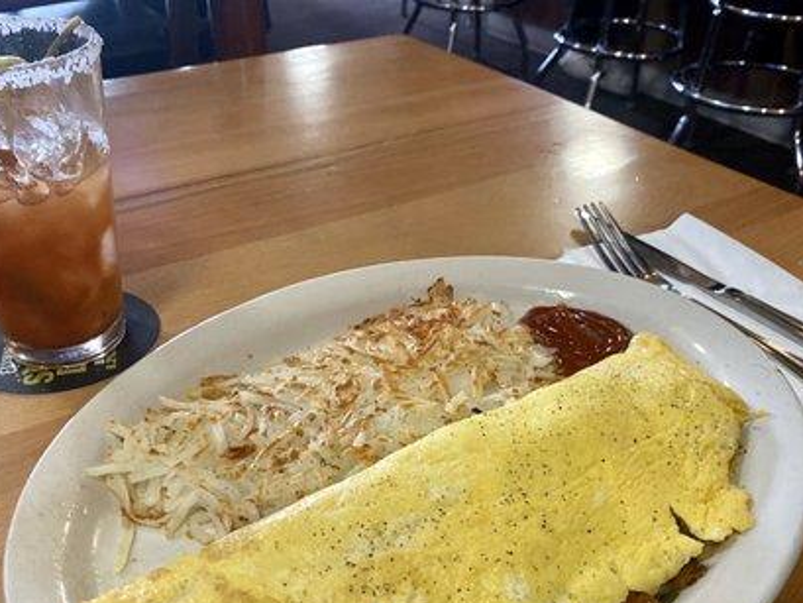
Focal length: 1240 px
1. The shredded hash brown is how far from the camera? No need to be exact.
Around 512mm
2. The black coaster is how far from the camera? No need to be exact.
Around 544mm
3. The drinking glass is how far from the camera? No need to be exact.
Around 512mm
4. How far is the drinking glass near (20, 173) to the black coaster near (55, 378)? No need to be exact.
Around 90mm
